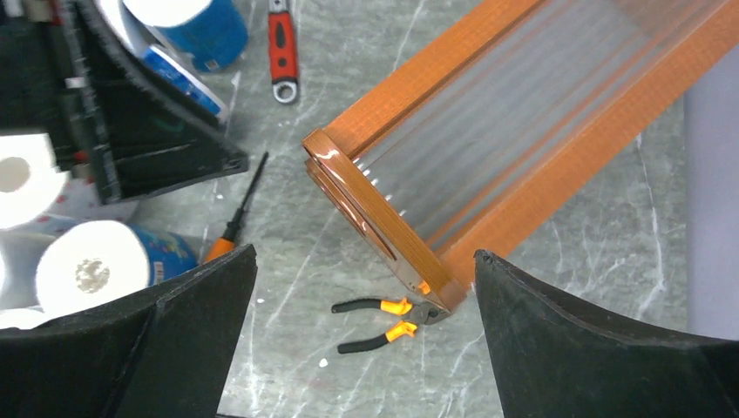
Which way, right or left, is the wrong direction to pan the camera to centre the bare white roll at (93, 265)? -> Right
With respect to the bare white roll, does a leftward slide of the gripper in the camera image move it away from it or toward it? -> Toward it
